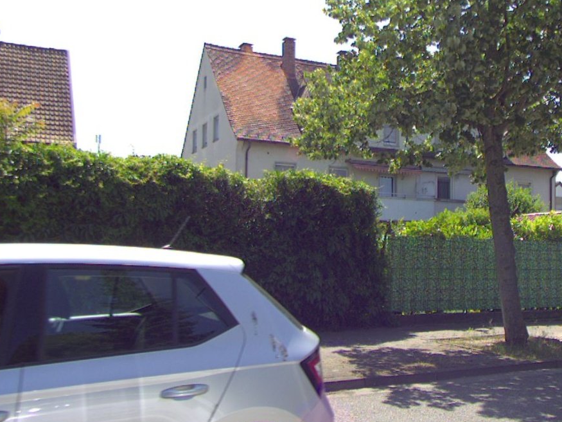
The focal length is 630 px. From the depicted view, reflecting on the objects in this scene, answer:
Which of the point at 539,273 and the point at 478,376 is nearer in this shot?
the point at 478,376

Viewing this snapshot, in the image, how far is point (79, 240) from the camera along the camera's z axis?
8.98 metres

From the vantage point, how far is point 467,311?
12660mm

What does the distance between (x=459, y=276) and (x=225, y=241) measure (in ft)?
16.8

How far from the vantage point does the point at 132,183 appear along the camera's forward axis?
31.5 feet

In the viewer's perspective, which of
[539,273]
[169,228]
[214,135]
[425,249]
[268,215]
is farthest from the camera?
[214,135]

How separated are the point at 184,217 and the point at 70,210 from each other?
5.51ft

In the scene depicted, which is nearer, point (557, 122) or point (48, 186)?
point (48, 186)

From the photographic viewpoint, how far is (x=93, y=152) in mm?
9813

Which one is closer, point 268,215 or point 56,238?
point 56,238

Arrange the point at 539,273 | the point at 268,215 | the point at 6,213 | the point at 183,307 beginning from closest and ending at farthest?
the point at 183,307
the point at 6,213
the point at 268,215
the point at 539,273

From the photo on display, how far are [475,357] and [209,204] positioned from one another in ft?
15.1

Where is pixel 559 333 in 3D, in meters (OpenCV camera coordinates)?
(5.07, 2.13, 11.15)

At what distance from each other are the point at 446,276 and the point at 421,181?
23.2 metres

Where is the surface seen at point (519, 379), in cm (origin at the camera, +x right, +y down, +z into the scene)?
(288, 196, 743)

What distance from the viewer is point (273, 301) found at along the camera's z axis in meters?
4.20

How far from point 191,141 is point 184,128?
4.00 feet

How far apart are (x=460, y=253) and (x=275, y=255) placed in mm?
4287

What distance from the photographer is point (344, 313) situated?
11.1ft

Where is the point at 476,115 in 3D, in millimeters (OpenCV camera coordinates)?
(2712, -1264, 8719)

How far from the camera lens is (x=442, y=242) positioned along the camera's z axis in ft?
40.7

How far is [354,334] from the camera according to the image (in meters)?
3.44

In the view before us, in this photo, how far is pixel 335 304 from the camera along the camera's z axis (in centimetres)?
336
